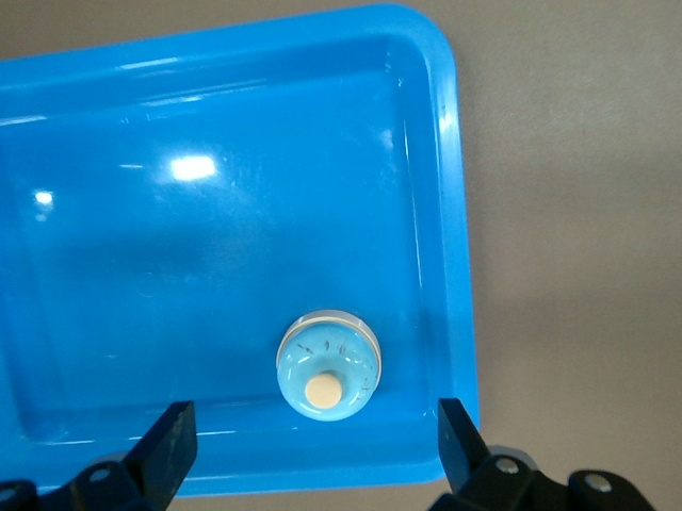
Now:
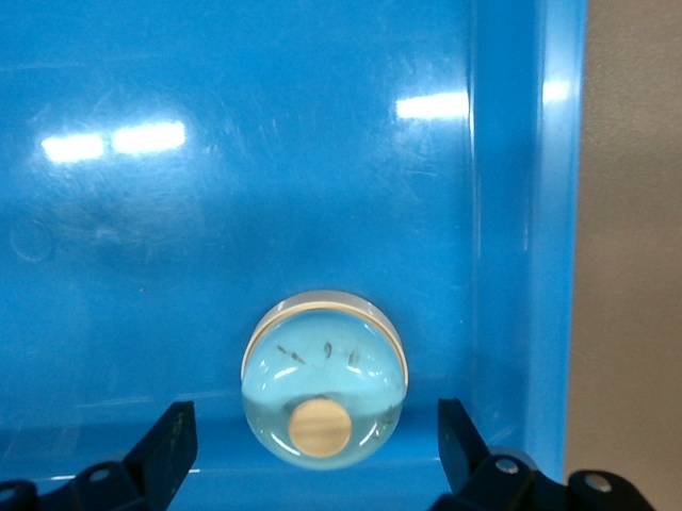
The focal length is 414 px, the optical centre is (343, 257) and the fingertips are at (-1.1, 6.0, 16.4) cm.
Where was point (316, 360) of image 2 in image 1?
[320, 352]
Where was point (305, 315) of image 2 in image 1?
[314, 325]
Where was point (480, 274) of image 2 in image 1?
[421, 274]
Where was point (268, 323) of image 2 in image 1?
[292, 330]
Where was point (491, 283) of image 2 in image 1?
[427, 281]
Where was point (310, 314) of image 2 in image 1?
[317, 325]
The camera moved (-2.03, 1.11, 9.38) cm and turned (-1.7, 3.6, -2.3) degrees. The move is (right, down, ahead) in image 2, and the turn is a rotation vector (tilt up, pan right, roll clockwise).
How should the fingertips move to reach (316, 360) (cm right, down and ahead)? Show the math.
In image 1: (320, 352)
Lens distortion: small
With the camera's turn undone = (320, 352) rotated by (1.7, -3.6, 2.3) degrees = (290, 338)
Parallax in x = 290 - 316 = -26 px
Pixels from centre = 290 - 343 = -53 px
Depth = (focal length · move right - pixels from centre · move ahead) / parallax = (414 · (-2.03) - (-53) · 9.38) / (-26) = (-840.42 - (-497.14)) / (-26) = -343.28 / (-26) = 13.2 cm
Right of the camera = (x - centre x) · depth / focal length = (316 - 343) · 13.2 / 414 = -0.9 cm
Down from the camera = (y - centre y) · depth / focal length = (360 - 257) · 13.2 / 414 = 3.3 cm
From the fingertips = (right, down, depth) - fingertips = (-0.9, 3.3, 13.2) - (-1.1, 6.0, 16.4) = (0.2, -2.7, -3.2) cm
Between the fingers? no
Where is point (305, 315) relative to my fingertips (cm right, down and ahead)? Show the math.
In image 1: (314, 325)
Lens distortion: small
With the camera's turn undone = (314, 325) rotated by (1.7, -3.6, 2.3) degrees = (285, 311)
Parallax in x = 285 - 305 = -20 px
Pixels from centre = 285 - 343 = -58 px
Depth = (focal length · move right - pixels from centre · move ahead) / parallax = (414 · (-2.03) - (-58) · 9.38) / (-20) = (-840.42 - (-544.04)) / (-20) = -296.38 / (-20) = 14.8 cm
Right of the camera = (x - centre x) · depth / focal length = (305 - 343) · 14.8 / 414 = -1.4 cm
Down from the camera = (y - centre y) · depth / focal length = (315 - 257) · 14.8 / 414 = 2.1 cm
From the fingertips = (right, down, depth) - fingertips = (-1.4, 2.1, 14.8) - (-1.1, 6.0, 16.4) = (-0.3, -3.9, -1.6) cm
Between the fingers? no
